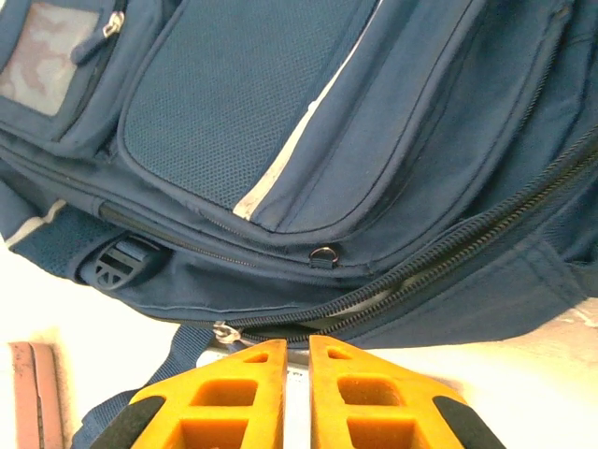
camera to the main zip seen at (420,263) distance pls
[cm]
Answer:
12.1 cm
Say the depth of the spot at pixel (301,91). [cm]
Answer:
16.9 cm
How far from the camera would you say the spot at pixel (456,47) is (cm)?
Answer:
14.5 cm
